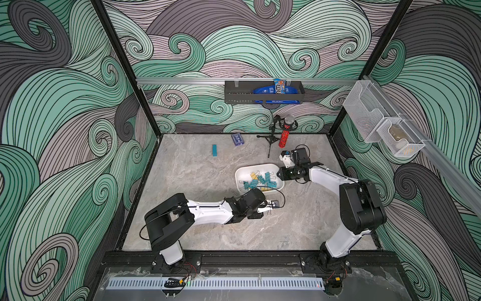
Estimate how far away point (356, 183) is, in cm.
51.9
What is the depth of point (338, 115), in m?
1.151
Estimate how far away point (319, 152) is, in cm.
114.1
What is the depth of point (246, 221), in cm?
86.3
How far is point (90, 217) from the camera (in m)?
0.699
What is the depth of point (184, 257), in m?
0.640
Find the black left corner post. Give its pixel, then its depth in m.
(135, 79), 0.950 m
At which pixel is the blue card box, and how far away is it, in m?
(238, 140), 1.183 m
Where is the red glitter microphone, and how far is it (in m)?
(289, 120), 0.922 m
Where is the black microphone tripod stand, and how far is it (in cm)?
(278, 122), 98.0 cm
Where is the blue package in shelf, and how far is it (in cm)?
(267, 89), 94.7 cm
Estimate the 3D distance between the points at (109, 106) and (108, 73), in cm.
14.6
